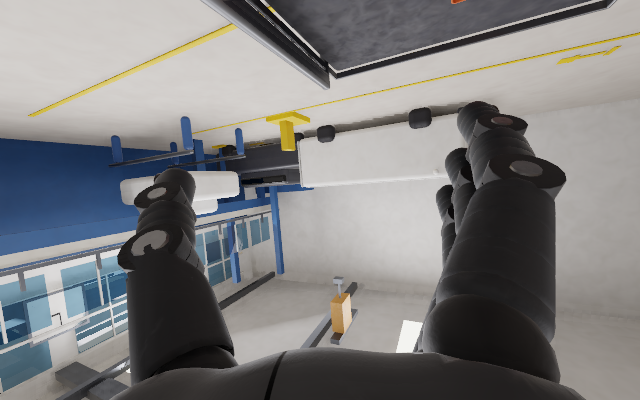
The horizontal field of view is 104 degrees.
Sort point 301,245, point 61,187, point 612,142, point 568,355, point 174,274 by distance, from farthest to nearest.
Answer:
point 301,245
point 612,142
point 61,187
point 568,355
point 174,274

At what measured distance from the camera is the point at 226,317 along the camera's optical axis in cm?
789.6

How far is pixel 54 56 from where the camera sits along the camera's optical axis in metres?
2.307

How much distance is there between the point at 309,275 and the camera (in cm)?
1007.8

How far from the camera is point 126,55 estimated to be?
2.384 m

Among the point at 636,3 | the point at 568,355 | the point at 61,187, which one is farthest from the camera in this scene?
the point at 61,187

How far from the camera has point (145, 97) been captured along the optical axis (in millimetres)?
3443

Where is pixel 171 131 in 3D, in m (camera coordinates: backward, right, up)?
(-5.448, -3.191, 1.472)

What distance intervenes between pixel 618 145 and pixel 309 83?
773.1 centimetres

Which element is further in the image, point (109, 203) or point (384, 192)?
point (384, 192)

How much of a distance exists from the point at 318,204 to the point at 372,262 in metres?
2.863

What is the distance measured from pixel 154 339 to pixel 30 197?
7.852m

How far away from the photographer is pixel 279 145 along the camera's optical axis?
684.7cm

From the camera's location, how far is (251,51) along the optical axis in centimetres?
248.9

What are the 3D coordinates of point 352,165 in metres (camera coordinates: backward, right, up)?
(-5.884, 0.754, 0.801)

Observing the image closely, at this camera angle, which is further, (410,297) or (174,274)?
(410,297)

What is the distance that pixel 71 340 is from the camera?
5.715 meters

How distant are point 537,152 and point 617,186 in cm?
180.7

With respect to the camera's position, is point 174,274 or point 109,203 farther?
point 109,203

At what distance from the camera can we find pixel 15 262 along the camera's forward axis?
3655 millimetres

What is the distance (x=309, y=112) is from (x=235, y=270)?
5542 mm

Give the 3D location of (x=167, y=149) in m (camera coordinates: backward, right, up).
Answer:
(-7.626, -4.587, 1.519)

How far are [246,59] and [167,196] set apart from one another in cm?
300.0
